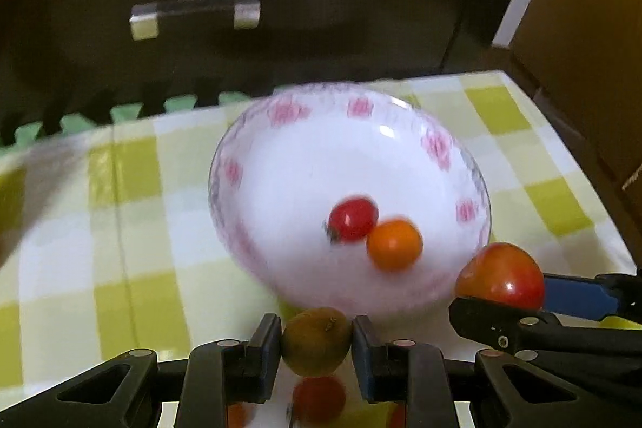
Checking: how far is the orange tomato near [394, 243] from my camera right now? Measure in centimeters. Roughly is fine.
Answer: Estimated at 23 cm.
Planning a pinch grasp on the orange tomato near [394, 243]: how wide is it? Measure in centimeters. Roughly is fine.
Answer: I'd estimate 3 cm.
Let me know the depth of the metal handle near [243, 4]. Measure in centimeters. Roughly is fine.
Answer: Approximately 24 cm.
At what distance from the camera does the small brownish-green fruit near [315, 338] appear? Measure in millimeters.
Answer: Close to 138 mm.
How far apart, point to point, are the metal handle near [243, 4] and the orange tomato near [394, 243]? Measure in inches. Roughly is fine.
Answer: It comes to 7 in.
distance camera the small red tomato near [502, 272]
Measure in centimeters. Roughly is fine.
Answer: Roughly 16 cm from the viewpoint.
